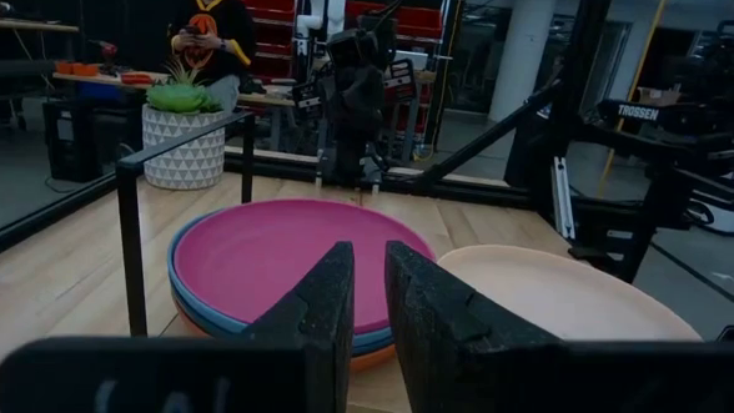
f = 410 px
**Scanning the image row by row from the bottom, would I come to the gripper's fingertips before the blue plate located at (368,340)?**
Nope.

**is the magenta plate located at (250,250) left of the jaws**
Yep.

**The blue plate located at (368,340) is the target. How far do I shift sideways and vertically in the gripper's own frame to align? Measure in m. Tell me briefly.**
Move 0.009 metres to the right and 0.115 metres down.

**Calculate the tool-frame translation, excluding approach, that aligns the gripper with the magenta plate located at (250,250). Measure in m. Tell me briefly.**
Go 0.087 metres to the left and 0.111 metres down.

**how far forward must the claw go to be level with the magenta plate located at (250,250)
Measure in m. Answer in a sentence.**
Depth-wise, along the approach, the magenta plate located at (250,250) lies in front of the fingers by 0.215 metres.

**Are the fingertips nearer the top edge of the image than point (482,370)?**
Yep.

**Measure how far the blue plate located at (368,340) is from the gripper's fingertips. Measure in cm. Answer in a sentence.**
The distance separating the blue plate located at (368,340) from the fingertips is 15.7 centimetres.

